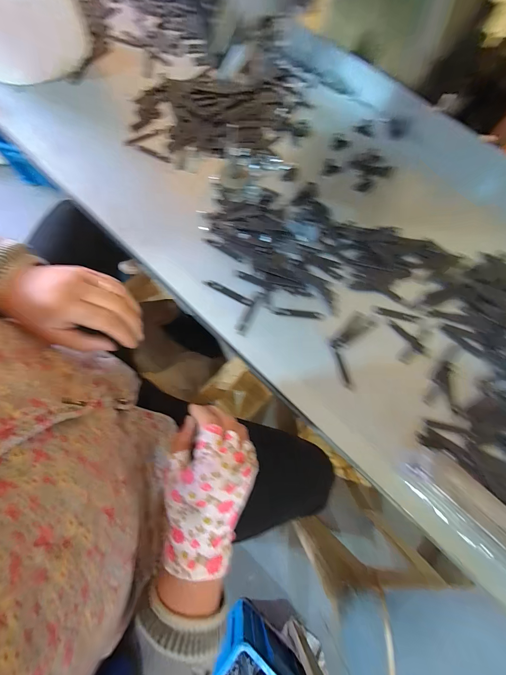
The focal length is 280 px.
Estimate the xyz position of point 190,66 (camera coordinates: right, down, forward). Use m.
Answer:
(-0.091, -0.398, 0.410)

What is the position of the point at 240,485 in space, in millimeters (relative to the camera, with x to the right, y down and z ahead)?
(-12, 136, 256)

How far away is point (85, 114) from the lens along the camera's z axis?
378 mm

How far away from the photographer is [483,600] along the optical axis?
45.8 cm

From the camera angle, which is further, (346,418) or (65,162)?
(65,162)

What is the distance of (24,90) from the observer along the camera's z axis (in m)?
0.388

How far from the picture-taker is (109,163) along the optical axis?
358 mm

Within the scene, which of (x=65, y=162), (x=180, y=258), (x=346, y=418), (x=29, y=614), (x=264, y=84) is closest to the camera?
(x=29, y=614)

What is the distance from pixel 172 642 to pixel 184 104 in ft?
1.924

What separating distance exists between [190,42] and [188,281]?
1.336 feet

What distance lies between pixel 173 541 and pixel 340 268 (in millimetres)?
318

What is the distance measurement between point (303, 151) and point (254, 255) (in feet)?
0.576

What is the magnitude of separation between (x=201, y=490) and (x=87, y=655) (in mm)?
112

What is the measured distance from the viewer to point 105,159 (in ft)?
1.179

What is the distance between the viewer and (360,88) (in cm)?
39.5

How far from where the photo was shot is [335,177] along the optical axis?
36.1 cm

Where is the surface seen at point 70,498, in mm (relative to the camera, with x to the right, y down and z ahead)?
(-122, 108, 187)

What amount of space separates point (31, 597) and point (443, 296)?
0.415m

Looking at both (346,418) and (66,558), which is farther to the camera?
(346,418)

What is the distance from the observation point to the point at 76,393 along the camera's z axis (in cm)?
25.6

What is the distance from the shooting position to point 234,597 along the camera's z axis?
878 mm

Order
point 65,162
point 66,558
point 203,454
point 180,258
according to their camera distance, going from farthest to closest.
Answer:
point 65,162, point 180,258, point 203,454, point 66,558

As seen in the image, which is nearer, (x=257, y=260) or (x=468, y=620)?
(x=257, y=260)
